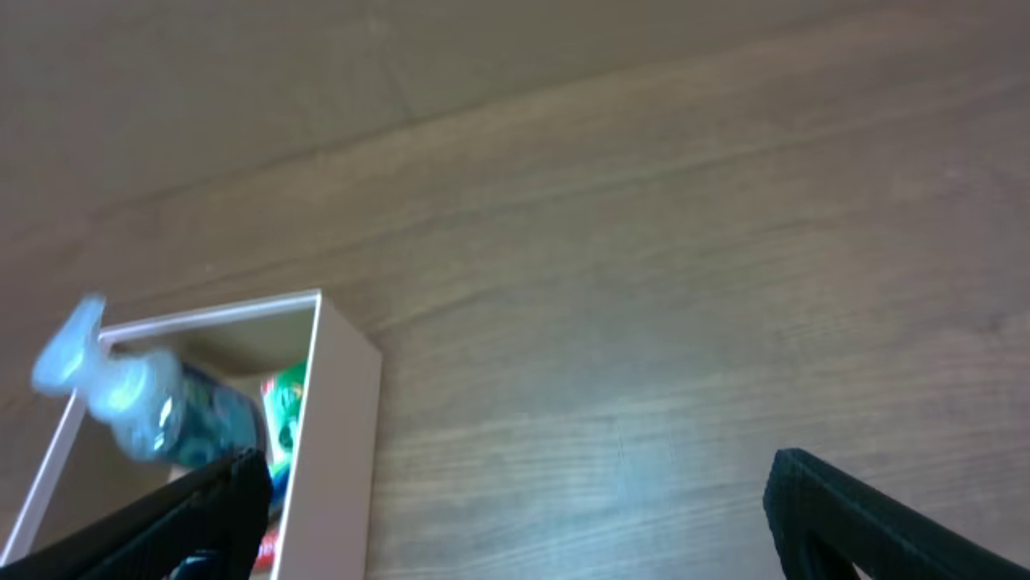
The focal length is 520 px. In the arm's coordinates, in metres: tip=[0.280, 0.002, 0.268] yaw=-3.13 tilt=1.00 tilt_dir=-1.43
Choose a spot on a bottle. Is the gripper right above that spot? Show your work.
Bottle: pixel (181, 419)
Where the gripper would land: (601, 572)
Gap right in the picture ≈ -0.264 m
Gap up in the picture ≈ 0.086 m
Picture right, in the arm's axes = (cos(yaw), sin(yaw)) = (cos(-3.13), sin(-3.13)) = (-1.000, -0.012)
Picture up, in the arm's axes = (-sin(yaw), cos(yaw)) = (0.012, -1.000)
Move = gap right · picture right + gap up · picture up = -0.264 · (-1.000, -0.012) + 0.086 · (0.012, -1.000) = (0.265, -0.083) m
Target = tip + move = (0.280, 0.002) + (0.265, -0.083) = (0.545, -0.081) m
Length of the move = √(0.265² + (-0.083)²) = 0.278 m
Lined up (within 0.02 m)? 0.278 ≥ 0.02, so no
